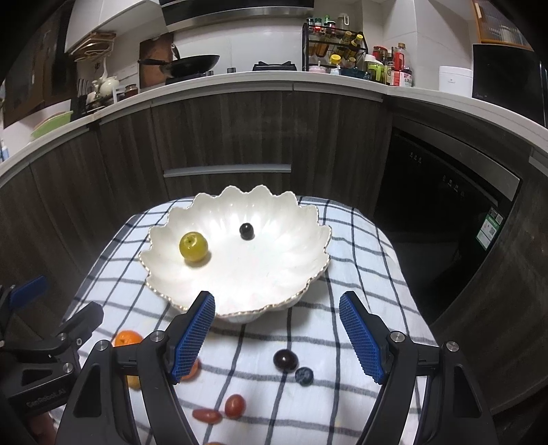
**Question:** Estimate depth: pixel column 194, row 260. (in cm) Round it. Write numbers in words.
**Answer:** thirty-one centimetres

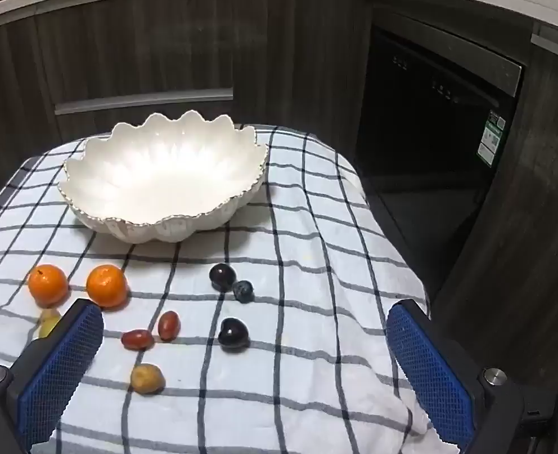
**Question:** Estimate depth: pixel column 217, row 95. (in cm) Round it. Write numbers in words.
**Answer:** ninety-seven centimetres

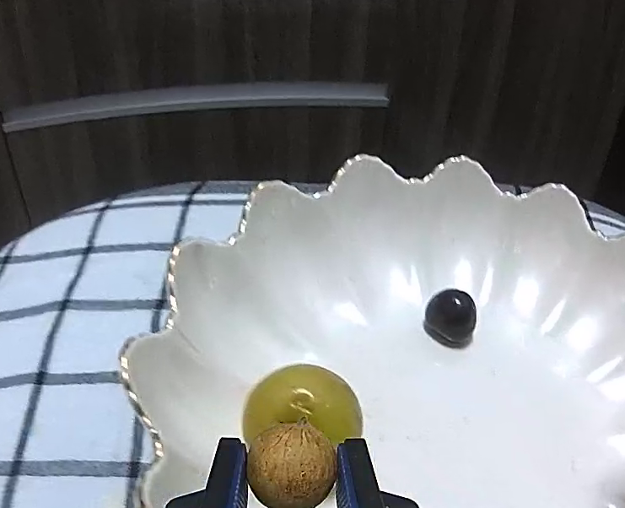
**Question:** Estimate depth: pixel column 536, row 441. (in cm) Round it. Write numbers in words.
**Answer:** twenty-two centimetres

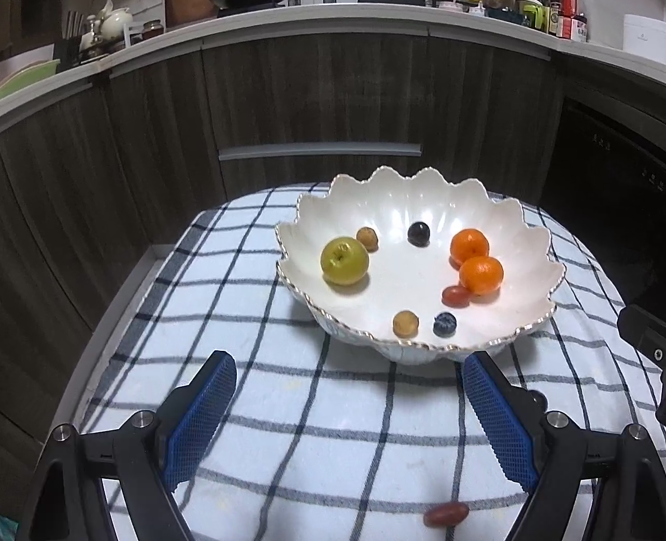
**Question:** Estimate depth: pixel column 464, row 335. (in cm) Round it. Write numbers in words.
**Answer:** twenty-seven centimetres

